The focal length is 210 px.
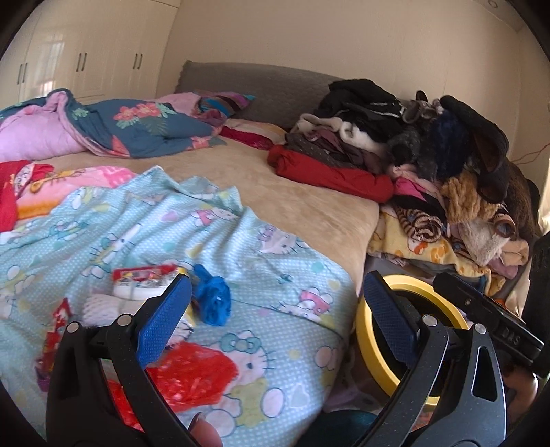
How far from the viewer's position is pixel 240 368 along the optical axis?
0.182 meters

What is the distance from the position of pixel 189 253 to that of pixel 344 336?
27.2 cm

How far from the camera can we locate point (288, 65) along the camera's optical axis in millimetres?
1473

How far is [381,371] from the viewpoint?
0.576 ft

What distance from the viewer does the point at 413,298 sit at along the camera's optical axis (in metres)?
0.343

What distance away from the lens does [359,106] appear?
85.3cm

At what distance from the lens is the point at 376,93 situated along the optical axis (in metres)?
0.917

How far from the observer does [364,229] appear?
59.1 cm

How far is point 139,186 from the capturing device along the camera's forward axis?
43.8 cm

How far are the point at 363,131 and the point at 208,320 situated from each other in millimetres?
940

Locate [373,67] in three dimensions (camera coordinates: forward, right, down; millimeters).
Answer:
(1196, 764, -1170)

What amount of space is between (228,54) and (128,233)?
7.163 ft

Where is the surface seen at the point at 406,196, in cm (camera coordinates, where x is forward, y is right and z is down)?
(77.2, 55.9, -9.6)

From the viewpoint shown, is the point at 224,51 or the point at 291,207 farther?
the point at 224,51

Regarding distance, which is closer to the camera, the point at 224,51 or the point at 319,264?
the point at 319,264

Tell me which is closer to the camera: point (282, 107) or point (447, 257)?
point (447, 257)

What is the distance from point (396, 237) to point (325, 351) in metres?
0.678
